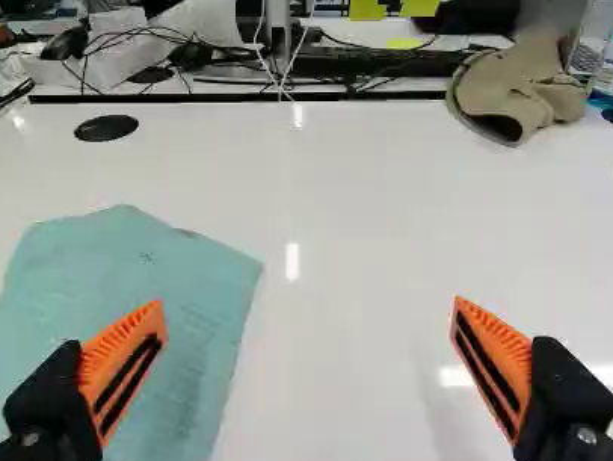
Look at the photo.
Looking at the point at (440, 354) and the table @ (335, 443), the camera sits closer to the table @ (335, 443).
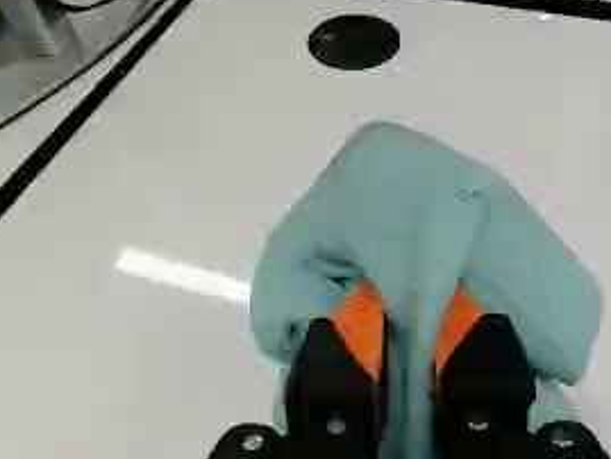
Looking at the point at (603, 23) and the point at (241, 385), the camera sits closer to the point at (241, 385).
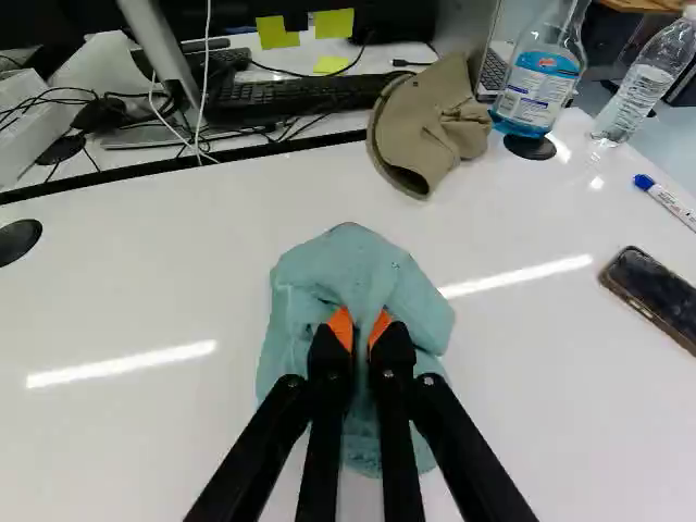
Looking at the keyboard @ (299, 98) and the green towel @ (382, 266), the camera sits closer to the green towel.
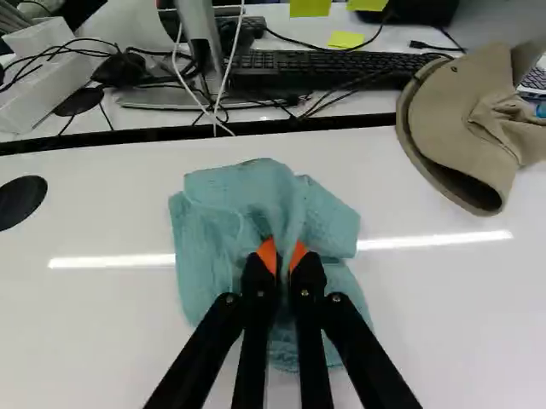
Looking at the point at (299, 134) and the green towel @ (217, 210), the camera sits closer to the green towel @ (217, 210).
